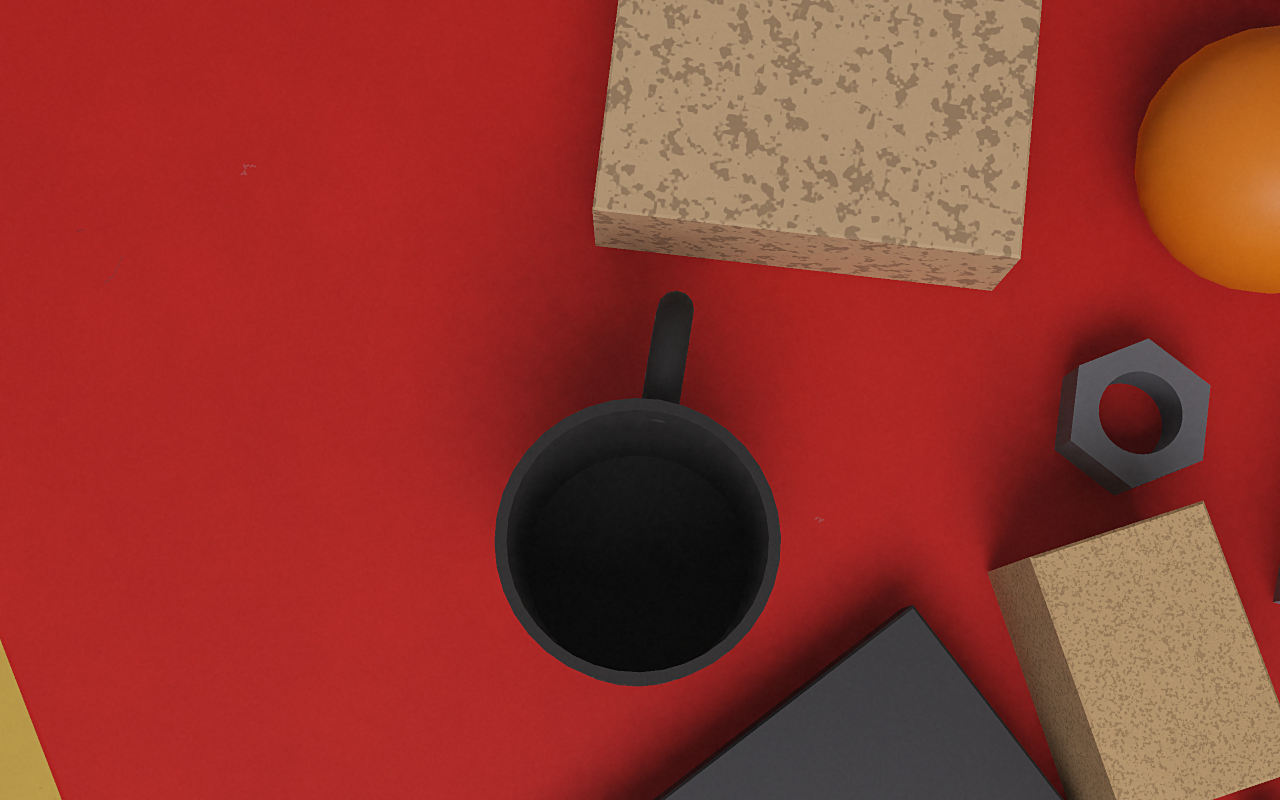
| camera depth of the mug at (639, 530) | 52.9 centimeters |
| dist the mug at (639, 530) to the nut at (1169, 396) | 16.1 centimeters |
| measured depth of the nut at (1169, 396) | 52.6 centimeters |
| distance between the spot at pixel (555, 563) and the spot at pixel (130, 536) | 12.7 centimeters |
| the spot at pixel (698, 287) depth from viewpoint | 54.5 centimeters |
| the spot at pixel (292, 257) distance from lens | 54.6 centimeters |
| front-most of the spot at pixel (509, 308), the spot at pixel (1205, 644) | the spot at pixel (1205, 644) |
